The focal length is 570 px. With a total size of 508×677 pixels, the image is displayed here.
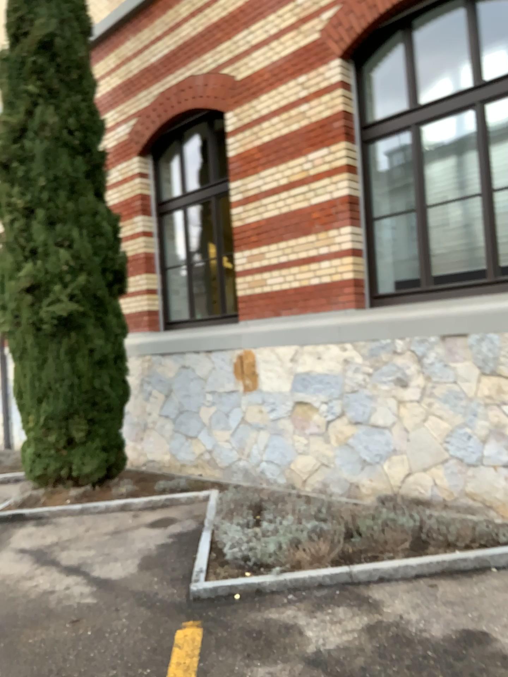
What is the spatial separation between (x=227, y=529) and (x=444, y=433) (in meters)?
1.88

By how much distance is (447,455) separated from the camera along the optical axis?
4562 mm

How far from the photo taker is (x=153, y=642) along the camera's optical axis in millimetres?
3031

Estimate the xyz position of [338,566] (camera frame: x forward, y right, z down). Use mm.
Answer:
(3658, 550, 1507)

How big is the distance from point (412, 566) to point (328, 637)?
891 millimetres

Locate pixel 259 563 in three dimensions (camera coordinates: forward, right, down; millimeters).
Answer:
(3695, 42, 1505)

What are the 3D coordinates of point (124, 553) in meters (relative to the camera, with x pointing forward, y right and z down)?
(4.45, -1.00, 1.73)

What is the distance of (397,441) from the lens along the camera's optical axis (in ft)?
16.0

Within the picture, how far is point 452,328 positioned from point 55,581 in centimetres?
351

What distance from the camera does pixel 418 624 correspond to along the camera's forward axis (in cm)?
295

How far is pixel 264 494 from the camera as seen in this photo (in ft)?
15.4

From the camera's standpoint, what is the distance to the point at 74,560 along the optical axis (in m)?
4.39

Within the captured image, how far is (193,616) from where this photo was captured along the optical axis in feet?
10.7

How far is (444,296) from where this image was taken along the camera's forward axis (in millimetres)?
4992

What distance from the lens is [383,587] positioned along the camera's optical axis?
3414mm
